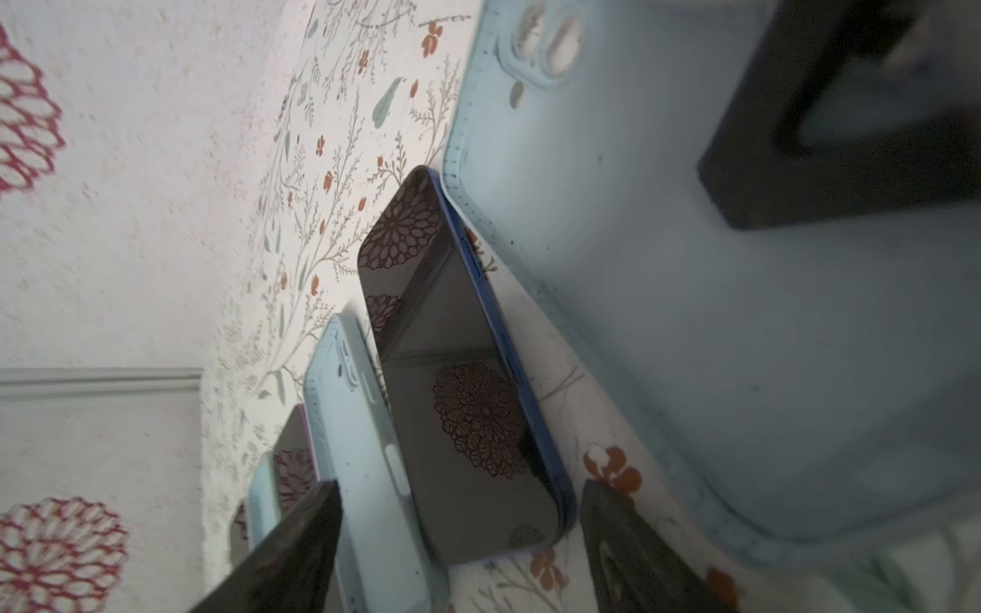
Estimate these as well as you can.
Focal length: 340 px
In 3D, how far are the fingertips from the dark-screened phone at x=456, y=381? Tell me briefly.

Something like 1.7 inches.

